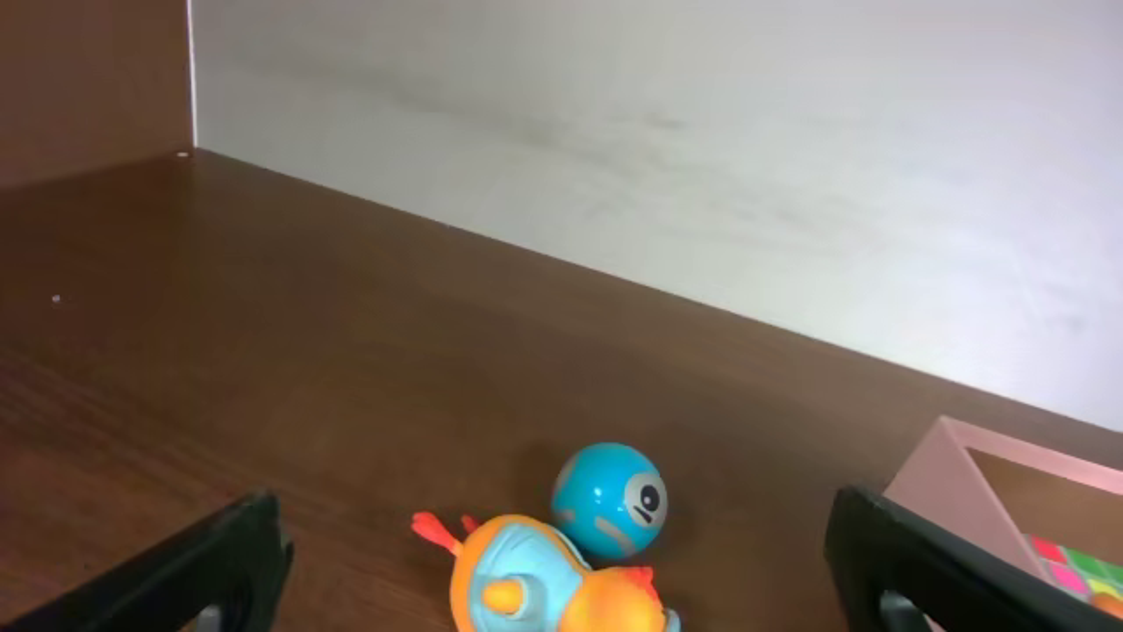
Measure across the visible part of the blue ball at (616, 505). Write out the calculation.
Physical size ≈ 5.6 cm
Edges: (570, 459), (652, 541)
Size in the image = √((652 - 570)² + (541 - 459)²) = 116 px
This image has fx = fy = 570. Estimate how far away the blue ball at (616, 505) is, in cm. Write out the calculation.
Distance = focal length · physical size / size in the image = 570 · 5.6 / 116 = 27.5 cm
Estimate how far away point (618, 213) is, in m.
0.603
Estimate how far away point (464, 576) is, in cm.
23.1
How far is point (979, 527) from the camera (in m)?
0.260
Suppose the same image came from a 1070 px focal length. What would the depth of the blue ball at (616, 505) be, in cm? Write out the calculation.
Distance = focal length · physical size / size in the image = 1070 · 5.6 / 116 = 51.7 cm
